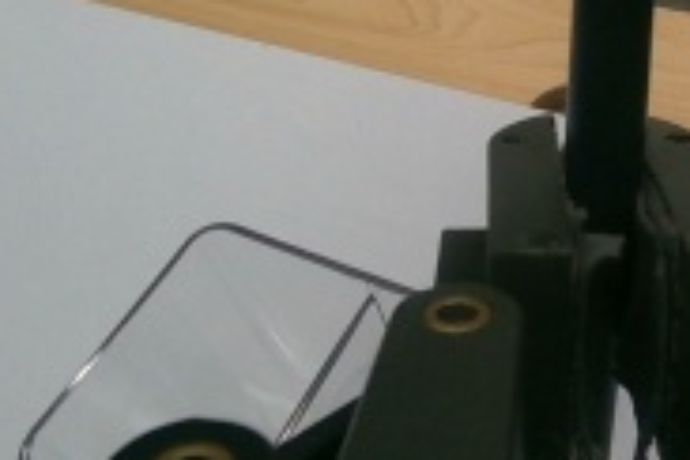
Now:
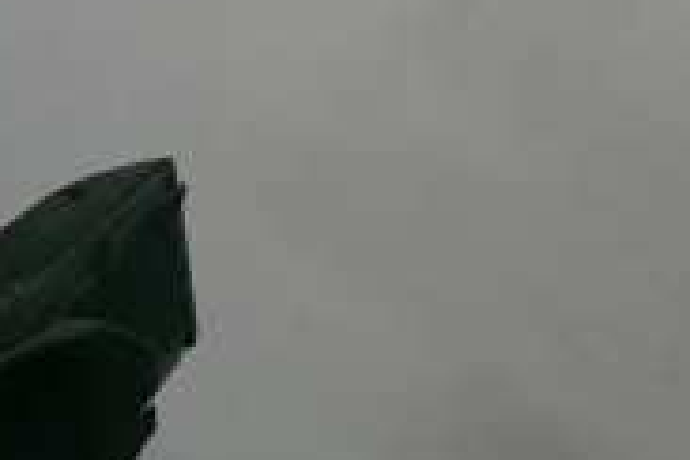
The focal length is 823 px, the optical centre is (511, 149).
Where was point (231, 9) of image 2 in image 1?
out of view
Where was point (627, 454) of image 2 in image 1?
out of view
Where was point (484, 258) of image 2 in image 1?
out of view
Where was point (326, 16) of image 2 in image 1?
out of view
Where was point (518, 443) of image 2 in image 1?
out of view
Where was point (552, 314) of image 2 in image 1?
out of view
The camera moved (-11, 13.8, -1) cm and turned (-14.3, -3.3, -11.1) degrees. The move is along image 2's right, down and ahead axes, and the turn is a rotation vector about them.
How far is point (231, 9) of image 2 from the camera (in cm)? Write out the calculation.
In image 1: out of view, so can't triangulate
Depth by eye ≈ 24.1 cm
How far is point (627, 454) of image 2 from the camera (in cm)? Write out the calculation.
In image 1: out of view, so can't triangulate
Depth by eye ≈ 17.9 cm
